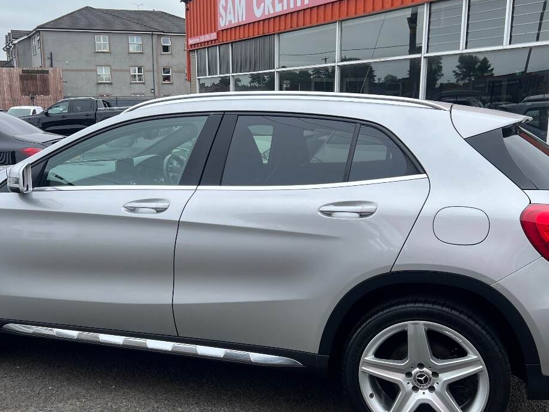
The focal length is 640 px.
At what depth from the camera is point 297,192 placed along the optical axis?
10.2ft

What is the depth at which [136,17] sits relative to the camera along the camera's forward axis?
2345 inches

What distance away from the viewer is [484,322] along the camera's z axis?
2.84 metres

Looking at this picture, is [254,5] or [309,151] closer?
[309,151]

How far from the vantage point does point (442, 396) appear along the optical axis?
2895 mm

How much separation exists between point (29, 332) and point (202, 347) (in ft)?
3.58

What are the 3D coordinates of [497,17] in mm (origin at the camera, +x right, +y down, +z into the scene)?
(3339, -2819, 9978)

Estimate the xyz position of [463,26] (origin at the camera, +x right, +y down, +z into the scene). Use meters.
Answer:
(2.99, -2.84, 10.50)

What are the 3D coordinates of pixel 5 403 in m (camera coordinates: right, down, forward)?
(-1.47, 1.08, 3.39)

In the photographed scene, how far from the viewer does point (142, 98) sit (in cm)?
4146

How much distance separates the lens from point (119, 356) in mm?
4080

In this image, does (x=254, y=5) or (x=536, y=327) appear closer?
(x=536, y=327)

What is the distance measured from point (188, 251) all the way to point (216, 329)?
43 cm

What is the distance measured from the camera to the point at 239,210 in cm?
315

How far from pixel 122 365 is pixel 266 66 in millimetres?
12770

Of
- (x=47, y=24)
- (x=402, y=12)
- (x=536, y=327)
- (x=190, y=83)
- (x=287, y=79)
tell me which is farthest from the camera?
(x=47, y=24)

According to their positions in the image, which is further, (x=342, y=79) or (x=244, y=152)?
(x=342, y=79)

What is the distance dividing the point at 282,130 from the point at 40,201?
1.42 m

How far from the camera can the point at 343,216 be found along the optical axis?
2.96 metres

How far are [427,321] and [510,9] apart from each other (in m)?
8.16

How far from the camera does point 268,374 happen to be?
3854mm

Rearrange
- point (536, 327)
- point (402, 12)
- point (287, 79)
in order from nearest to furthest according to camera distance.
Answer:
point (536, 327), point (402, 12), point (287, 79)

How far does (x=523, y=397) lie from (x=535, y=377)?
2.93 ft
